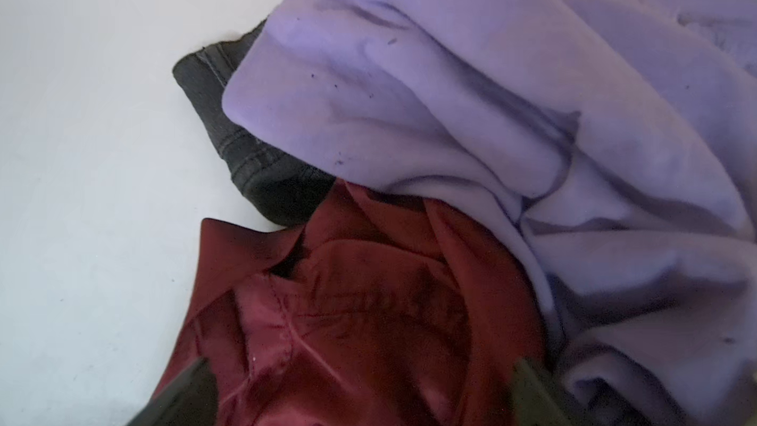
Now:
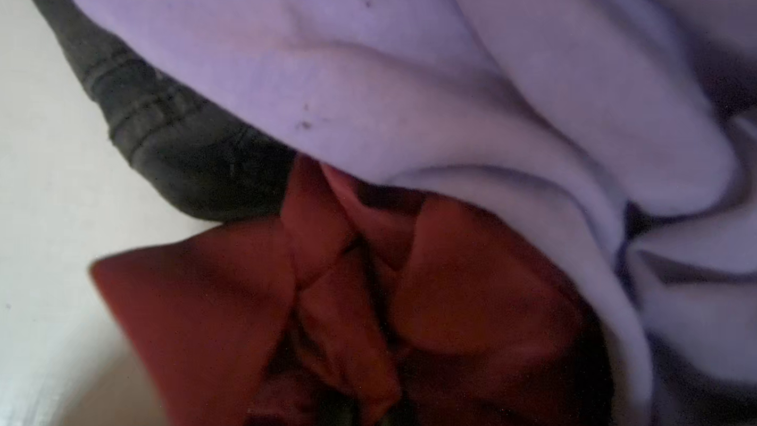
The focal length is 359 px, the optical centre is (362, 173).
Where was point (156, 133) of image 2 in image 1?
[256, 174]
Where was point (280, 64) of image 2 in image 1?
[320, 132]
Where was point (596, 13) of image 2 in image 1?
[474, 95]
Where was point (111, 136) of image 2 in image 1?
[232, 177]
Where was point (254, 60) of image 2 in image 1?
[308, 131]
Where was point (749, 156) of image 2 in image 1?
[566, 162]
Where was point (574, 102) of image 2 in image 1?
[472, 140]
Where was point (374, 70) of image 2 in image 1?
[369, 131]
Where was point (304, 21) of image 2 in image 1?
[333, 109]
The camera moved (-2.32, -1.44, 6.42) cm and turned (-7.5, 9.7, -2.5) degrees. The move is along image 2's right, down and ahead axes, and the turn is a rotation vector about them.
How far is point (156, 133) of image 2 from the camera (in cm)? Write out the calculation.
Match in image 1: (256, 174)
Lens distortion: small
Corrected for the turn = (256, 174) rotated by (7.5, -9.7, 2.5) degrees = (185, 119)
Shift in x = 185 − 156 = 29 px
Pixels from centre = 185 − 362 = -177 px
Depth = (focal length × move right − pixels from centre × move ahead) / shift = (359 × (-2.32) − (-177) × 6.42) / 29 = (-832.88 − (-1136.34)) / 29 = 303.46 / 29 = 10.5 cm
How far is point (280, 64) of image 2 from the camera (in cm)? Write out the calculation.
Match in image 1: (320, 132)
Lens distortion: small
Corrected for the turn = (320, 132) rotated by (7.5, -9.7, 2.5) degrees = (258, 78)
Shift in x = 258 − 280 = -22 px
Pixels from centre = 258 − 362 = -104 px
Depth = (focal length × move right − pixels from centre × move ahead) / shift = (359 × (-2.32) − (-104) × 6.42) / (-22) = (-832.88 − (-667.68)) / (-22) = -165.2 / (-22) = 7.5 cm
